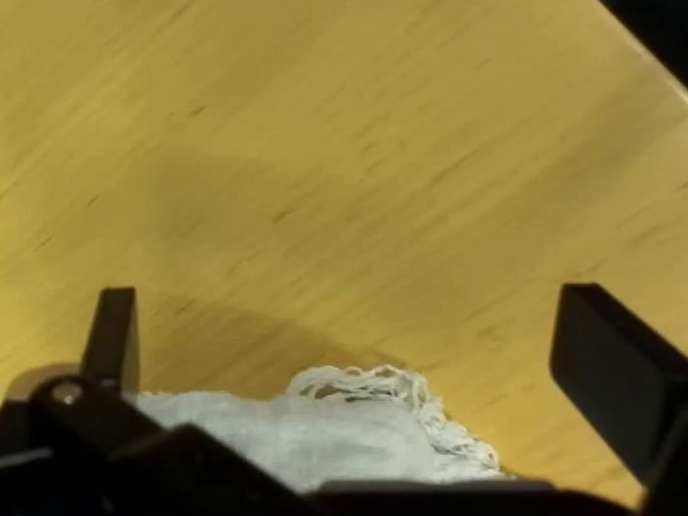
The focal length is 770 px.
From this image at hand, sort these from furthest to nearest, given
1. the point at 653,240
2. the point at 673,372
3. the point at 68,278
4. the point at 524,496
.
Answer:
the point at 68,278, the point at 653,240, the point at 673,372, the point at 524,496

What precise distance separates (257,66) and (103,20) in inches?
3.29

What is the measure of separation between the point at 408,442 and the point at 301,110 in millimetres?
135

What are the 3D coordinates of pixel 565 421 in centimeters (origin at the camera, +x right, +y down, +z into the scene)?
(7.4, 5.5, 28.1)

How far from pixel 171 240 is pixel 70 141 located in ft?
0.24

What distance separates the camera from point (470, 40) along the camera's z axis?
295 mm

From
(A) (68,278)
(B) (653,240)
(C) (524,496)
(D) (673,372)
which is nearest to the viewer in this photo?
(C) (524,496)

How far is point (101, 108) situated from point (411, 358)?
177mm

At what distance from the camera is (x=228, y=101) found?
1.053 feet

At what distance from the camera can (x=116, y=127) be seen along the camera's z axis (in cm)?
33.6

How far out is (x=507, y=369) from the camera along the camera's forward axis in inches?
11.27

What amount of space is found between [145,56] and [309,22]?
0.254ft

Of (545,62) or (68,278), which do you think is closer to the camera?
(545,62)

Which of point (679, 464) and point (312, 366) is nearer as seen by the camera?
point (679, 464)

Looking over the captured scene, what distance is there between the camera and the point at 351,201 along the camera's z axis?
0.30 metres

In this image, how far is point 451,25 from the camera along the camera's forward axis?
297 mm

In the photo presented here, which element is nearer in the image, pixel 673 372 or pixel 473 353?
pixel 673 372

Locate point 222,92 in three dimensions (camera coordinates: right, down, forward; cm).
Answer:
(-5.1, -7.0, 32.2)

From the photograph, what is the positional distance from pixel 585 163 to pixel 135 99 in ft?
0.61

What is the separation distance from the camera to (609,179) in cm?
28.1

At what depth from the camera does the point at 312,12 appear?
312 millimetres

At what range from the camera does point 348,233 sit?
0.998 ft

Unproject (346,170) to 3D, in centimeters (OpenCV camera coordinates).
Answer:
(0.1, -3.5, 30.6)
